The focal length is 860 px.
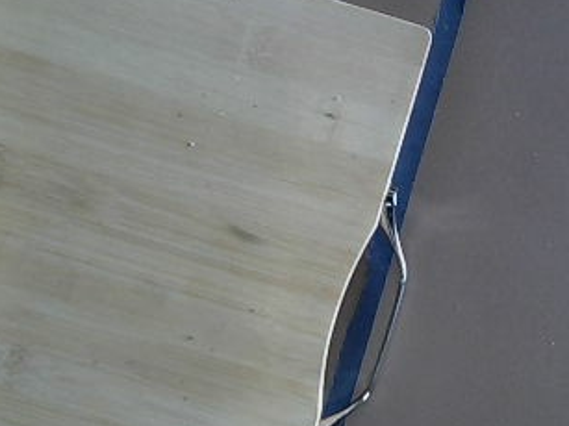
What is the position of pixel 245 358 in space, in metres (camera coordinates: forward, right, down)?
(0.359, -0.016, 0.061)

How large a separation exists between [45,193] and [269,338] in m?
0.109

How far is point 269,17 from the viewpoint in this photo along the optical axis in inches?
13.77

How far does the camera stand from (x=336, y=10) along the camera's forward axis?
347 millimetres

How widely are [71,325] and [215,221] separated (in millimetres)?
75

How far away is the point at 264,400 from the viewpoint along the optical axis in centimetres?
36.0

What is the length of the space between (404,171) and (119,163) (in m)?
0.117

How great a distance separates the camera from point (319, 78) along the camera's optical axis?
1.143 ft

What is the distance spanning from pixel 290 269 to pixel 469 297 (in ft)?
0.253

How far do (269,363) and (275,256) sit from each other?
0.045m

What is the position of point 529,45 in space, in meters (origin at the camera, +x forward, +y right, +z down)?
(0.348, 0.101, -0.069)

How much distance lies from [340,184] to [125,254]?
9.3cm

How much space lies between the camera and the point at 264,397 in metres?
0.359

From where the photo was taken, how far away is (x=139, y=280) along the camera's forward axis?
0.362 meters

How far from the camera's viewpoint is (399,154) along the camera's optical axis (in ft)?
1.163

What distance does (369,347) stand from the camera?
0.363m

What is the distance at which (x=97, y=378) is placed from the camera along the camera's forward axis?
0.367 meters

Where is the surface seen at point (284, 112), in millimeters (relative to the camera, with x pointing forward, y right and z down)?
(350, 0, -41)
